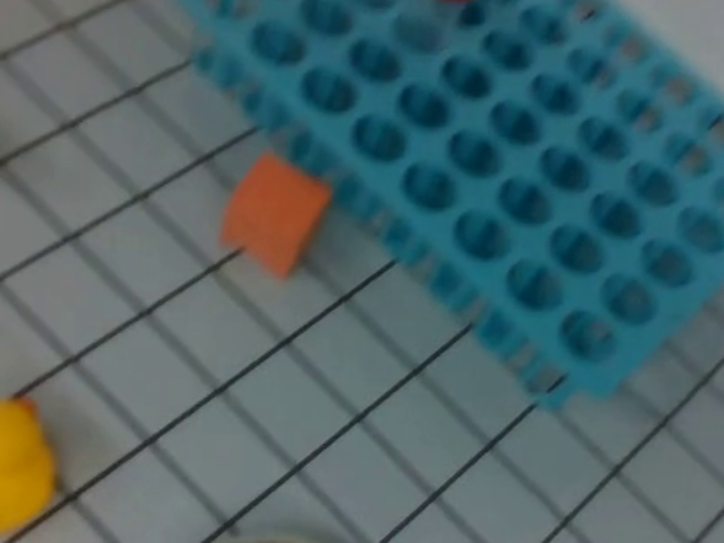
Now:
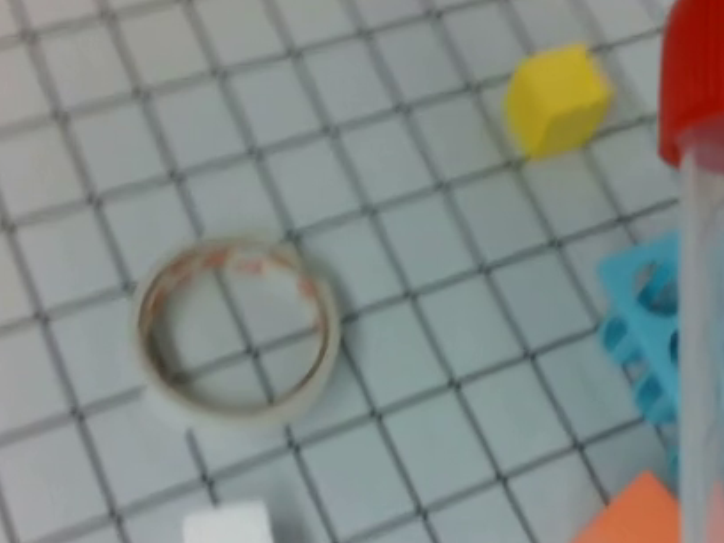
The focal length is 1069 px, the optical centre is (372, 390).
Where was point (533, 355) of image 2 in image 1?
[139, 90]
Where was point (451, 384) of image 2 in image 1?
[64, 126]
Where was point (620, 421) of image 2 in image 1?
[236, 135]
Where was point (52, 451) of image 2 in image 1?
out of view
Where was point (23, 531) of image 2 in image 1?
out of view
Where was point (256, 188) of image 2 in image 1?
out of view
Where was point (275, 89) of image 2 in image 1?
out of view
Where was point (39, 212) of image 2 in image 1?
out of view
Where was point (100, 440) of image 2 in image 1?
out of view
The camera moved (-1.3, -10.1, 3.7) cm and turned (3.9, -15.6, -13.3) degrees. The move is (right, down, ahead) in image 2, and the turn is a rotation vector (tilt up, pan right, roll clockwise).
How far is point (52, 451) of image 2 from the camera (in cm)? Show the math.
Same point in image 1: out of view, so can't triangulate
Estimated depth ≈ 47.0 cm
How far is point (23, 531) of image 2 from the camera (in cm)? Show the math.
Same point in image 1: out of view, so can't triangulate
Estimated depth ≈ 45.5 cm
